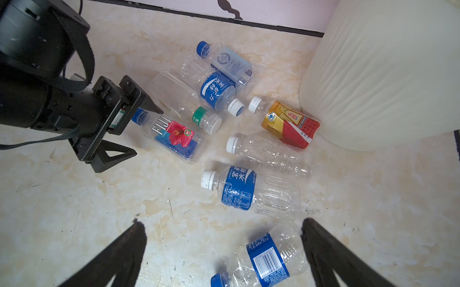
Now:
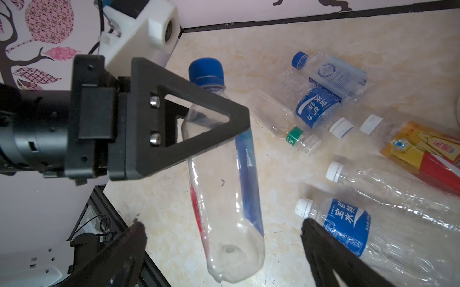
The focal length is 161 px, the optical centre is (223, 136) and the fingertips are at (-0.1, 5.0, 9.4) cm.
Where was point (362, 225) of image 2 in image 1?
[250, 180]
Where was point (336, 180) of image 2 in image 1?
[234, 151]
